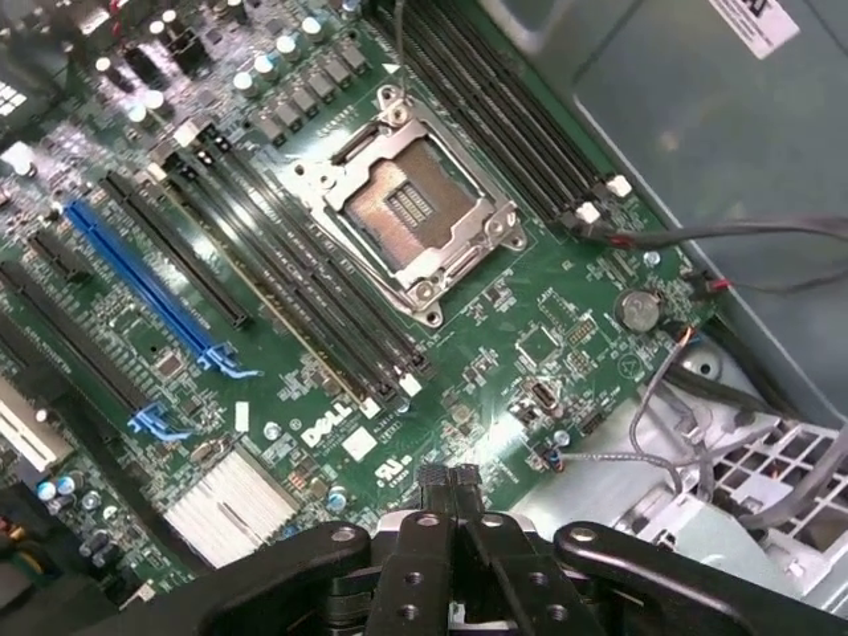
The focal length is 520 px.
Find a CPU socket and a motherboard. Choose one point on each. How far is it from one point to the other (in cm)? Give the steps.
CPU socket: at (411, 206), depth ~ 25.2 cm
Motherboard: at (298, 281), depth ~ 24.8 cm
Gap in the image plane ~ 6.5 cm
Depth gap = 25.2 - 24.8 = 0.4 cm
Distance = sqrt(gap in the image plane**2 + depth gap**2) = sqrt(6.5**2 + 0.4**2) = 6.5 cm
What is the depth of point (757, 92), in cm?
17.2
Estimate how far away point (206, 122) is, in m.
0.23
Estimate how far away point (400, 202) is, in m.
0.25
